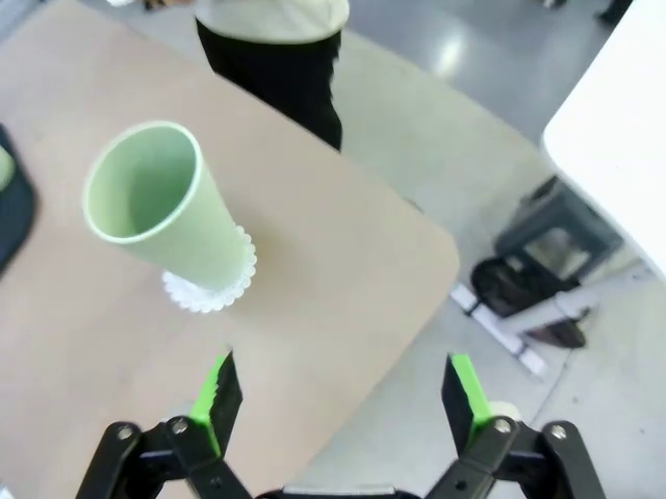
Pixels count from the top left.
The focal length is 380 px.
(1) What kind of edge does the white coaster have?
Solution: A scalloped, beaded edge
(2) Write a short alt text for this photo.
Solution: Robot gripper above a table with a green cup
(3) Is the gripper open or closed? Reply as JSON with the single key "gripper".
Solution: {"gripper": "open"}
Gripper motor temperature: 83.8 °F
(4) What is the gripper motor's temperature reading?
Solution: The gripper motor's temperature reads 83.8 °F.
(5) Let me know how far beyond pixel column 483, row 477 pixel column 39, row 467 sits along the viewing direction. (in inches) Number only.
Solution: 8.5
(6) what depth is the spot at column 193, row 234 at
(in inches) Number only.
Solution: 9.0
